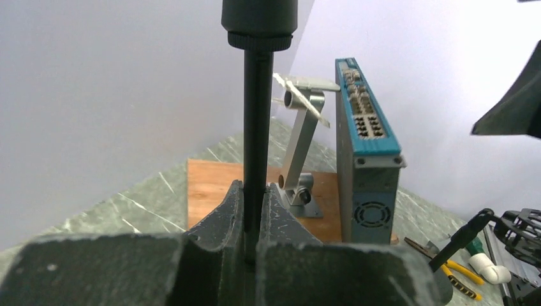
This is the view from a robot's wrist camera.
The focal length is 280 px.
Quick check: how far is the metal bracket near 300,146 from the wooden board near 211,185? About 7.8 inches.
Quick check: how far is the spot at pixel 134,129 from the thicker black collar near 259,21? About 17.0 inches.
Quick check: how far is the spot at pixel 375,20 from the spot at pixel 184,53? About 21.2 inches.
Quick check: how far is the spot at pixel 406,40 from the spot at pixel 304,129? About 18.4 inches.
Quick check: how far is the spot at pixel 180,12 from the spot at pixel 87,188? About 12.2 inches.
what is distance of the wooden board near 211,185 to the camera About 21.8 inches.
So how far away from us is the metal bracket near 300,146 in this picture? About 19.3 inches.
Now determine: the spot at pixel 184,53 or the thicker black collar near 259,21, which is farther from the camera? The spot at pixel 184,53.
